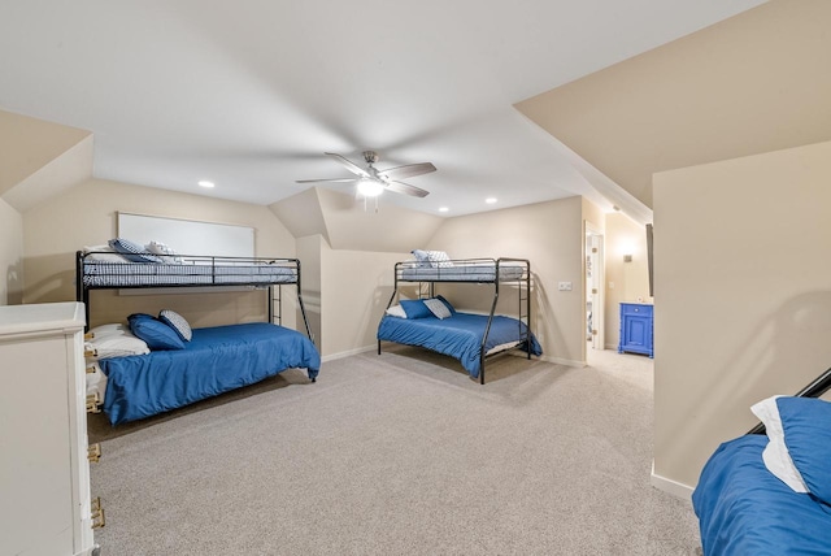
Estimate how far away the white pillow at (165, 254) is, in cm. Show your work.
Endpoints: (148, 242), (183, 264)
Real span ~ 39.9 cm
Span in pixels = sqrt((183 - 148)**2 + (264 - 242)**2) = 41 px
Focal length ~ 290 px
Distance from the camera = focal length * real span / span in pixels = 290 * 39.9 / 41 = 282.2 cm
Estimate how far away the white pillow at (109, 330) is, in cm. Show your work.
Endpoints: (88, 333), (127, 327)
Real span ~ 35.4 cm
Span in pixels = sqrt((127 - 88)**2 + (333 - 327)**2) = 39 px
Distance from the camera = focal length * real span / span in pixels = 290 * 35.4 / 39 = 263.2 cm
